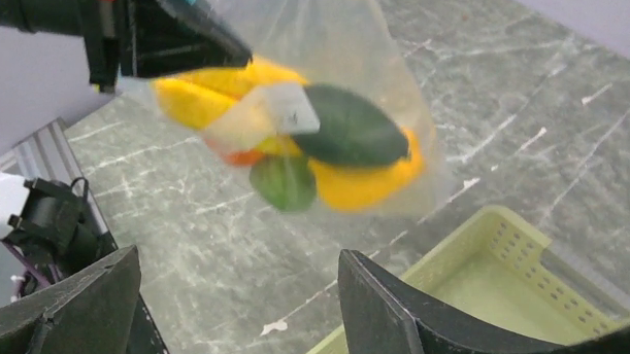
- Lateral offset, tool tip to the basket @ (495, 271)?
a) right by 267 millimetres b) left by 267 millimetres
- a) right by 267 millimetres
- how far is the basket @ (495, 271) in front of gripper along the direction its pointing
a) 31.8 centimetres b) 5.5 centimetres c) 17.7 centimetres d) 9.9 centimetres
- c) 17.7 centimetres
